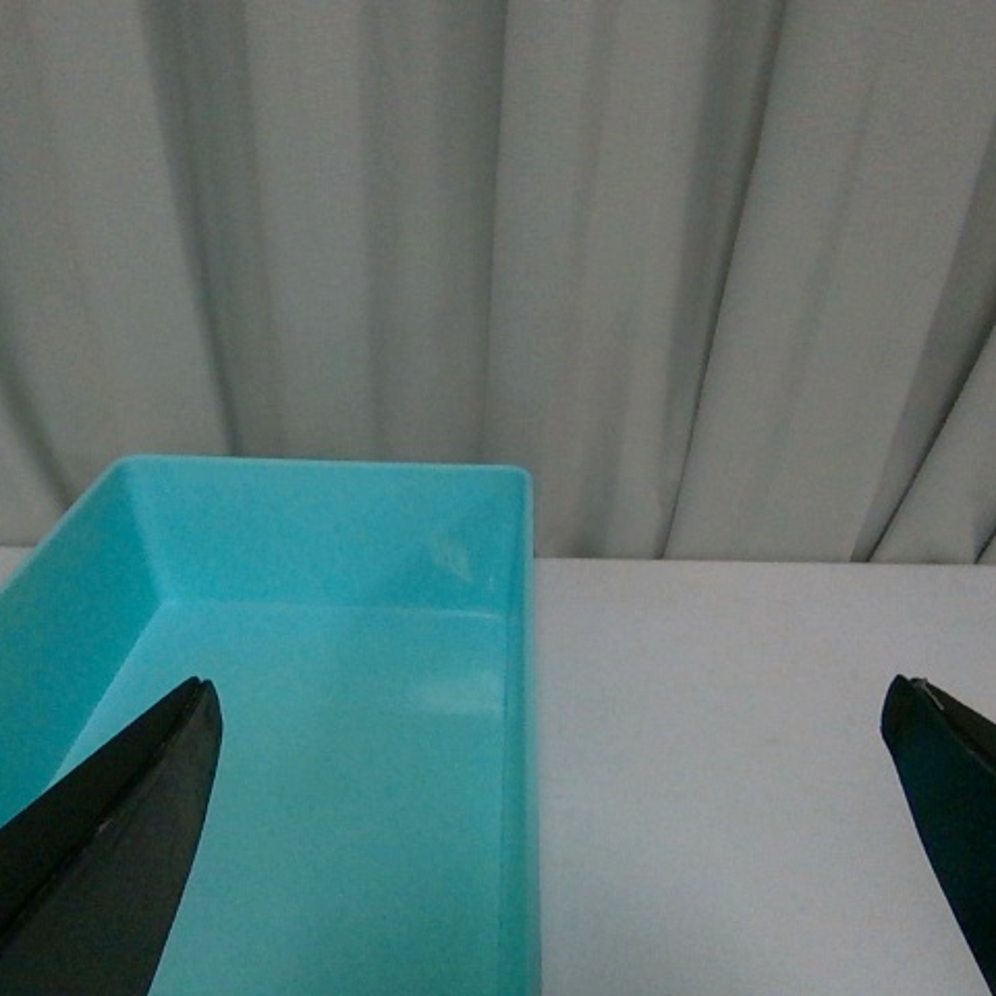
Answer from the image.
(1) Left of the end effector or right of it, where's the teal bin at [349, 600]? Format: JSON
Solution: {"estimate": "left"}
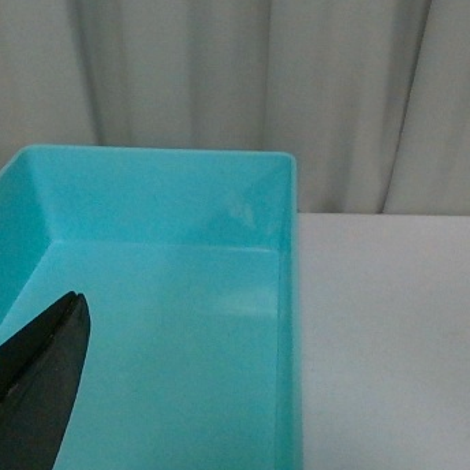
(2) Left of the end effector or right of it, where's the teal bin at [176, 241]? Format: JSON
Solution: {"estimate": "left"}
